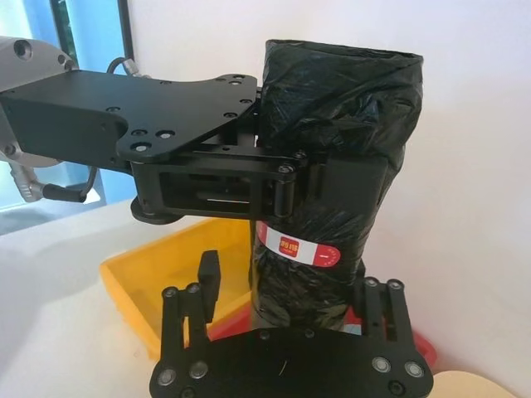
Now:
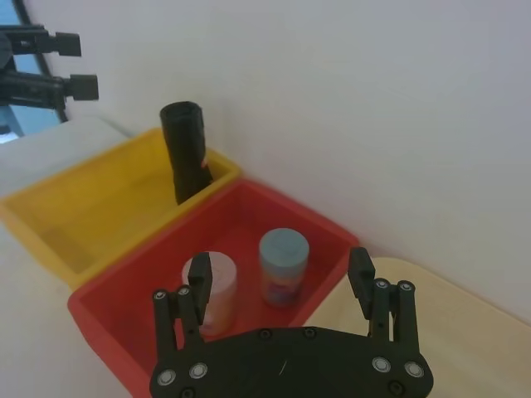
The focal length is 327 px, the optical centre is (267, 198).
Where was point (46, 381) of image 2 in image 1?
out of view
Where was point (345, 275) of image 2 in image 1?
hidden
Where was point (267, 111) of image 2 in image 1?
hidden
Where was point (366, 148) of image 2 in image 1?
[446, 256]
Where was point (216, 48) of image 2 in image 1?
hidden
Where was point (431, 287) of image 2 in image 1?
out of view
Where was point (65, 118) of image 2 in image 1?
hidden
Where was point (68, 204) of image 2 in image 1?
[154, 270]
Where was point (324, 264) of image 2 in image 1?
hidden
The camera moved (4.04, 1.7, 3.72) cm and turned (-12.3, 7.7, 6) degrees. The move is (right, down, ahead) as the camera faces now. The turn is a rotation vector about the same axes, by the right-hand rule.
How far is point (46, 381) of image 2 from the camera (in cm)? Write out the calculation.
In image 1: out of view, so can't triangulate
Depth by eye ≈ 29.8 cm
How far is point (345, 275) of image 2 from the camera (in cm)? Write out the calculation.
In image 1: hidden, so can't triangulate
Depth by eye ≈ 30.6 cm
